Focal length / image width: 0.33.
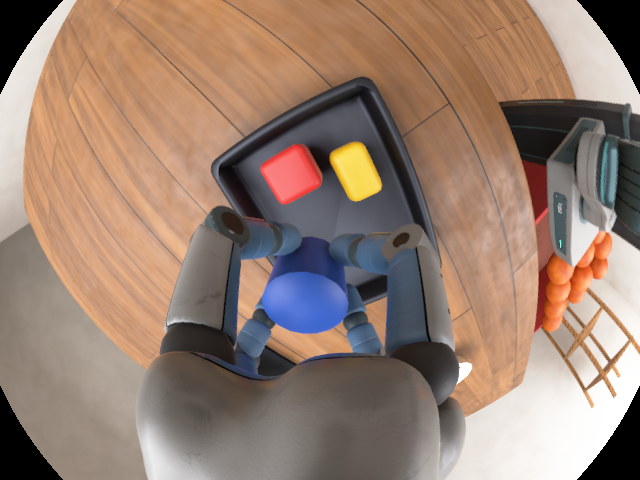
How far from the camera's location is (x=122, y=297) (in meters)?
0.382

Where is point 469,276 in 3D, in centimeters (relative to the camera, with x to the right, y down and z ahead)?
(27.4, 6.7, 31.8)

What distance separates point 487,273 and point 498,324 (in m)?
0.231

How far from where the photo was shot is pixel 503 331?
0.406 meters

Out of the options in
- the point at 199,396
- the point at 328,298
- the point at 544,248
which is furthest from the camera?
the point at 544,248

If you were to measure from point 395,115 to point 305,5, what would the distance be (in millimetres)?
196

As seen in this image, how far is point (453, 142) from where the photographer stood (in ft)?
0.738

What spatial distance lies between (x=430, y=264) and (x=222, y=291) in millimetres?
69

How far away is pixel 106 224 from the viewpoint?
289 millimetres

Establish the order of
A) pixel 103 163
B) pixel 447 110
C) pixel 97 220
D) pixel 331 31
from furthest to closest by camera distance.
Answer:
pixel 97 220 > pixel 103 163 > pixel 447 110 > pixel 331 31

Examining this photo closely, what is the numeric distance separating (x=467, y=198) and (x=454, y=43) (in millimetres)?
235

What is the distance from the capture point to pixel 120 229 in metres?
0.293

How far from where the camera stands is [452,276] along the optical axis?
0.318 metres

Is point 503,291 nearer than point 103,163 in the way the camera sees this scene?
No

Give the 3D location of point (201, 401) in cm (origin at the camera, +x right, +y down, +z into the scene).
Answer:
(-2.2, 3.1, 2.7)

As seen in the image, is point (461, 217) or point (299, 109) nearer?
point (299, 109)

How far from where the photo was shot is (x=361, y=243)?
110 mm

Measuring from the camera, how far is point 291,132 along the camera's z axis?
221mm

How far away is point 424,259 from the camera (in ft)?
0.228

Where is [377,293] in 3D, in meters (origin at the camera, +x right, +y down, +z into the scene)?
(0.078, 0.073, 0.275)

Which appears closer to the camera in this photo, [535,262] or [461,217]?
[461,217]

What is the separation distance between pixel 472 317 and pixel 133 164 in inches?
28.78

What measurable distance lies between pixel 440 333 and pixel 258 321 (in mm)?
123
